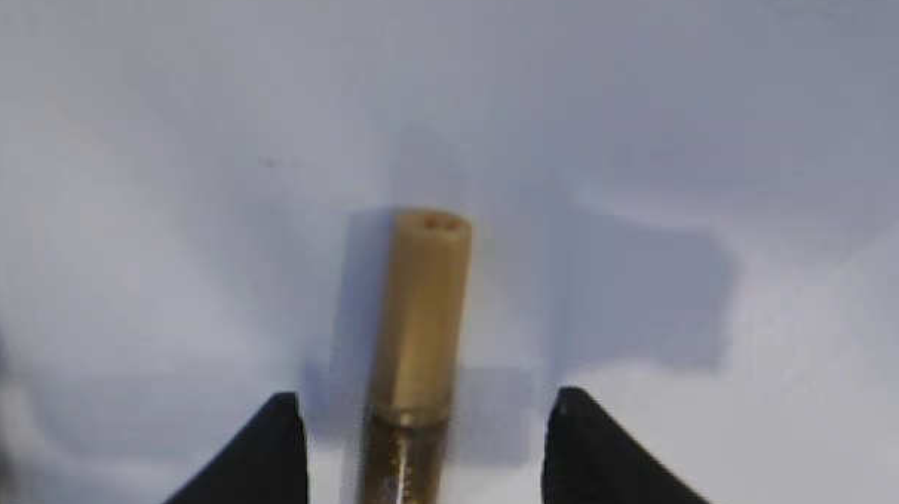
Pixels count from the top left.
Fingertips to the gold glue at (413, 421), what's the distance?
About 0.6 centimetres
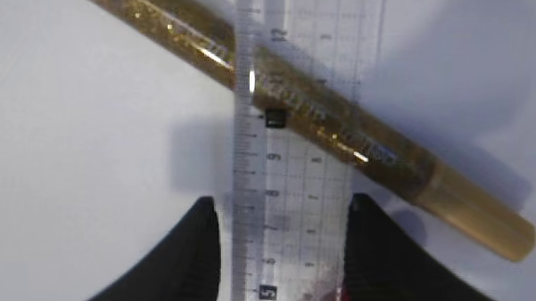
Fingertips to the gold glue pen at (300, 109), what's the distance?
About 3.0 centimetres
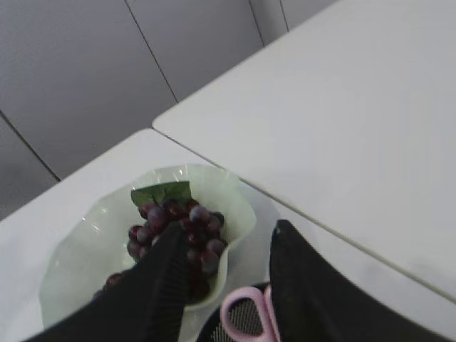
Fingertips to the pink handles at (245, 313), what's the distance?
About 8.8 centimetres
